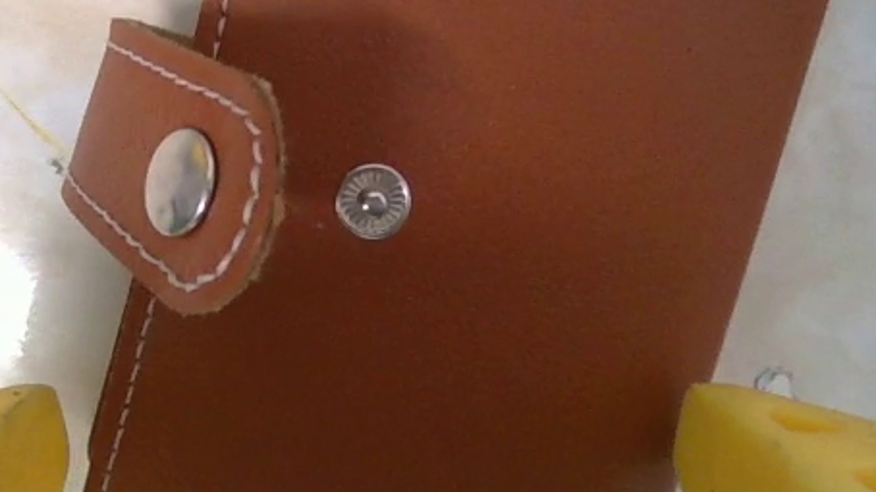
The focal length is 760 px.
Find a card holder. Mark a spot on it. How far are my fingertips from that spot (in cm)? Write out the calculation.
Where the fingertips would meet: at (373, 422), depth ≈ 9.3 cm
Card holder: at (504, 109), depth ≈ 9.1 cm
Ahead = object depth - fingertip depth = 9.1 - 9.3 = -0.2 cm
Right of the fingertips ≈ 1.6 cm
Down from the fingertips ≈ -3.8 cm
Straight-line distance = √(ahead² + right² + down²) = √((-0.2)² + 1.6² + (-3.8)²) = 4.1 cm
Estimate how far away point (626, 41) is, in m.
0.09
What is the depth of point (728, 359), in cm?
11.1
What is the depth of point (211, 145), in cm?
6.7
